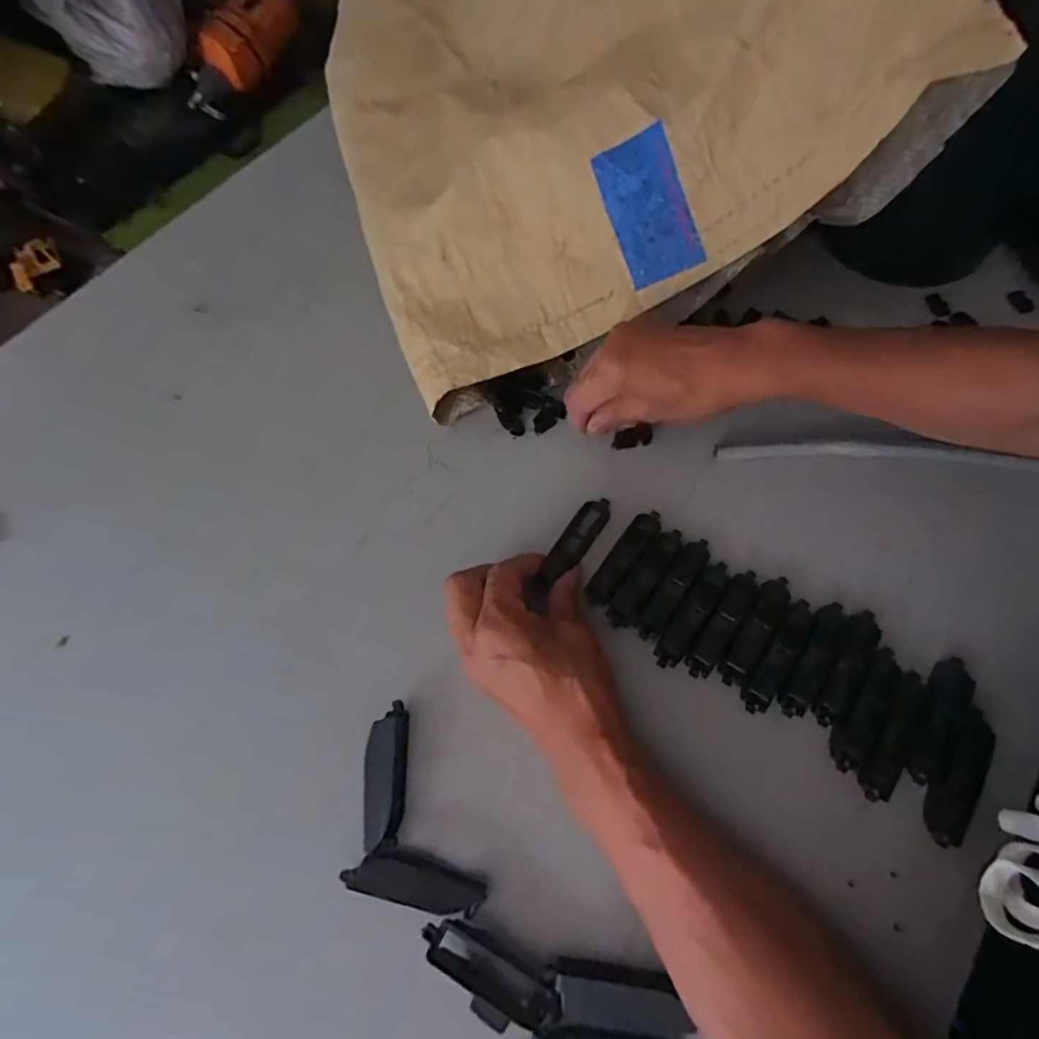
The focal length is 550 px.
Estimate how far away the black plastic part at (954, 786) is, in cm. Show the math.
Edge pixels: (981, 710), (933, 841)
Actual size ≈ 7.7 cm
Size in pixels = √((981 − 933)² + (841 − 710)²) = 140 px
Distance = focal length × actual size / size in pixels = 550 × 7.7 / 140 = 30.2 cm
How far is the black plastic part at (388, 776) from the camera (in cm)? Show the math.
Edge pixels: (394, 701), (387, 843)
Actual size ≈ 8.1 cm
Size in pixels = √((394 − 387)² + (843 − 701)²) = 142 px
Distance = focal length × actual size / size in pixels = 550 × 8.1 / 142 = 31.4 cm
